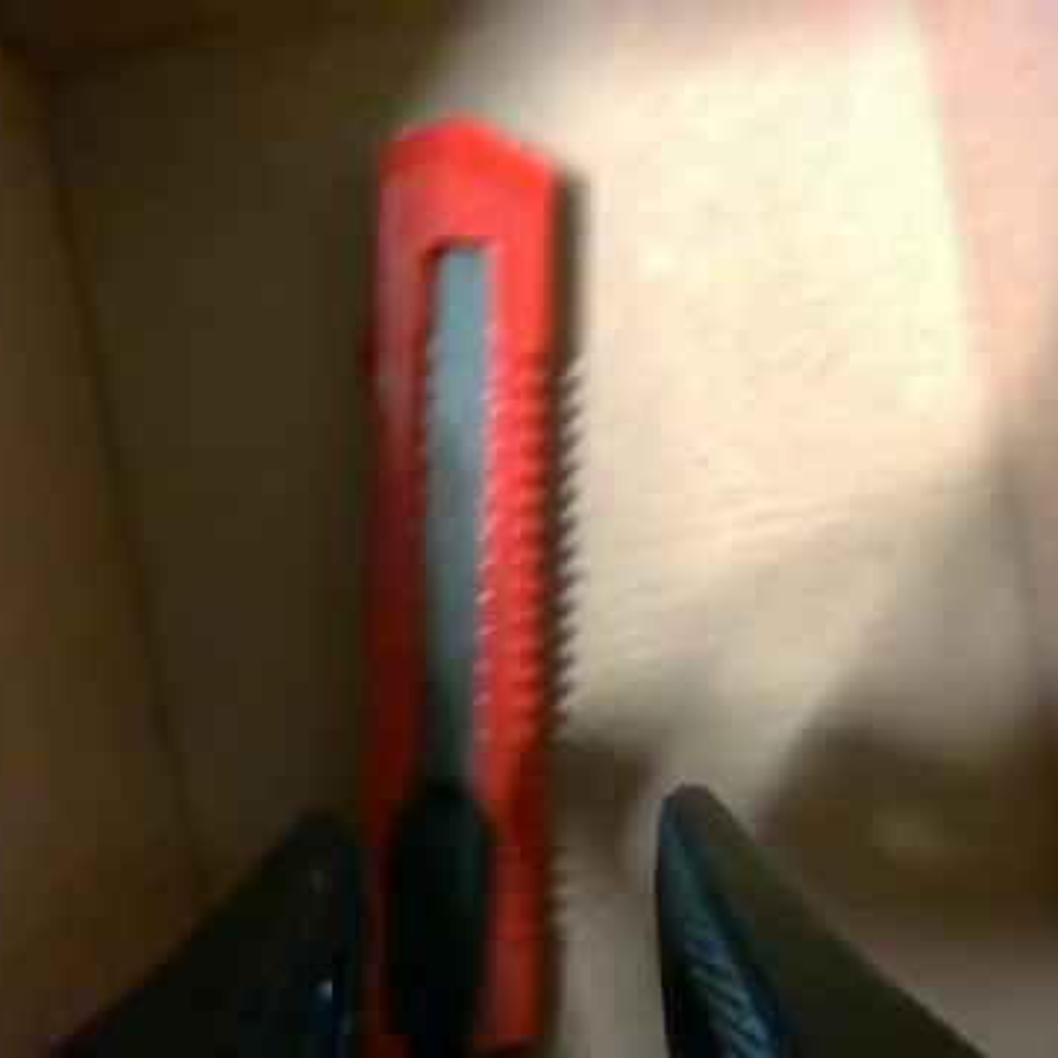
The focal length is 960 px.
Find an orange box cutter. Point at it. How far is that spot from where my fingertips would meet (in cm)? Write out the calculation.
Where the fingertips would meet: pixel (509, 875), depth ≈ 9.5 cm
Orange box cutter: pixel (465, 192), depth ≈ 13.0 cm
Ahead = object depth - fingertip depth = 13.0 - 9.5 = 3.5 cm
Right of the fingertips ≈ -0.6 cm
Down from the fingertips ≈ -8.0 cm
Total distance = √(ahead² + right² + down²) = √(3.5² + (-0.6)² + (-8.0)²) = 8.8 cm
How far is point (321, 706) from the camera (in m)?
0.144
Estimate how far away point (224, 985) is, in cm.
5.9
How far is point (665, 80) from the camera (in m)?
0.139
